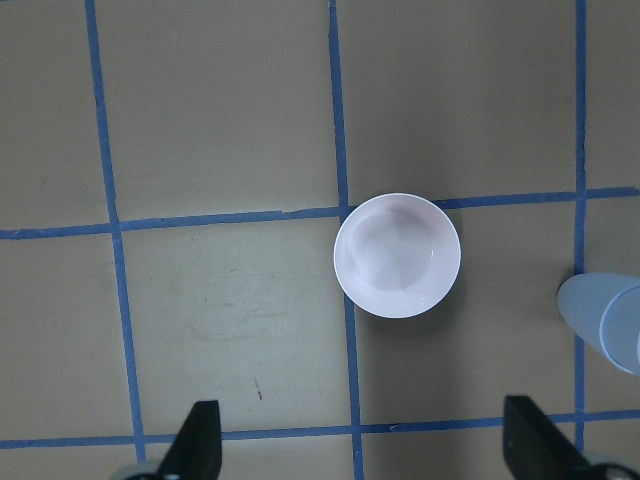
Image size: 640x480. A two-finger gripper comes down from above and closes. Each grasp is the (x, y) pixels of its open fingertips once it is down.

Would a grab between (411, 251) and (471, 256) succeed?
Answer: Yes

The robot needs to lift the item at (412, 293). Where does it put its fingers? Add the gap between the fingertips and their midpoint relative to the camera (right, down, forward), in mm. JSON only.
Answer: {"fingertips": [[413, 235], [447, 205]], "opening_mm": 44, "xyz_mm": [106, -22, 459]}

